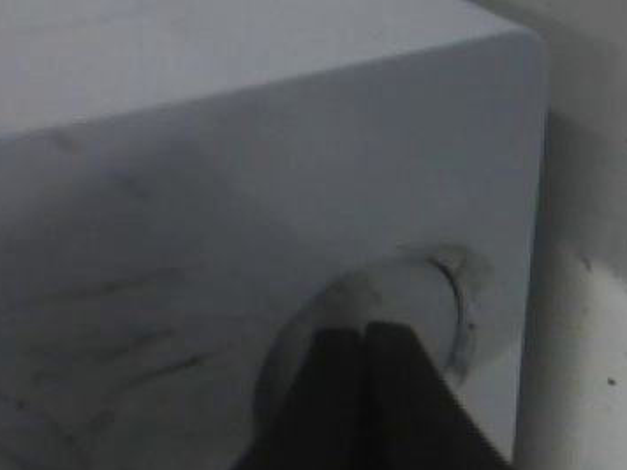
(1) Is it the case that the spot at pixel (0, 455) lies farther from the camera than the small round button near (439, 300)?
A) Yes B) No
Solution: B
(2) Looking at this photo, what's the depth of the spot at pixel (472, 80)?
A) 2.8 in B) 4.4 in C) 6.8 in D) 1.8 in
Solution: B
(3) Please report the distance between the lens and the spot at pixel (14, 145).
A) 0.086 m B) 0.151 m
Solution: A
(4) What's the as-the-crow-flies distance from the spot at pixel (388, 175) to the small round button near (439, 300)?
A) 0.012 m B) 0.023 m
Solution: B
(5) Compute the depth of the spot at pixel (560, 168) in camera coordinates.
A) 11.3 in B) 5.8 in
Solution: B
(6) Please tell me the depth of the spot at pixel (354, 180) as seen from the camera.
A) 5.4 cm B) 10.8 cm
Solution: B
